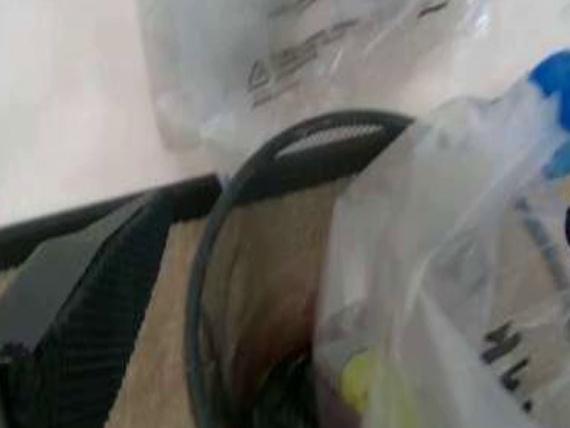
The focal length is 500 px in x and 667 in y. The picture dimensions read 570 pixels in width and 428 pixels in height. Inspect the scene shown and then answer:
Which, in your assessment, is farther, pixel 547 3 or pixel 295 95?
pixel 547 3

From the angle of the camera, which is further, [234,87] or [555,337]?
[234,87]

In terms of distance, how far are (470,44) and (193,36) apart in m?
0.37

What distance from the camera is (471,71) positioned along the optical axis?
61.3cm

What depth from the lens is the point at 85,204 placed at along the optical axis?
1.877ft

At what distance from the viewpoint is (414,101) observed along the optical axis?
60.7cm

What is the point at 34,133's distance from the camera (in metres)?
0.49

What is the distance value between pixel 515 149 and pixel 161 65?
0.24 meters

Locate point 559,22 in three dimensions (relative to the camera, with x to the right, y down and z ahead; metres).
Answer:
(0.352, -0.183, 0.606)

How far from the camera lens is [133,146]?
53.6cm

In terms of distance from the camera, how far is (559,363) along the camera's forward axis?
28.2 cm

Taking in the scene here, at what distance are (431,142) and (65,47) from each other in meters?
0.31

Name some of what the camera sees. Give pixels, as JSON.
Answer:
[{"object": "trash bin", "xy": [241, 340]}]

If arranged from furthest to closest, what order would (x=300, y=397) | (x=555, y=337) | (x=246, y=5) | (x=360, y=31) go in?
(x=300, y=397), (x=360, y=31), (x=246, y=5), (x=555, y=337)

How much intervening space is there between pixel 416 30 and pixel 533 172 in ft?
0.64

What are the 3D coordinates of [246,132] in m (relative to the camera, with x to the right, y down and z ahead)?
(-0.028, -0.048, 0.393)

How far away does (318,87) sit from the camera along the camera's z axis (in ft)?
1.40

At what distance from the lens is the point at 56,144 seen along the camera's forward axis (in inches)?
19.93
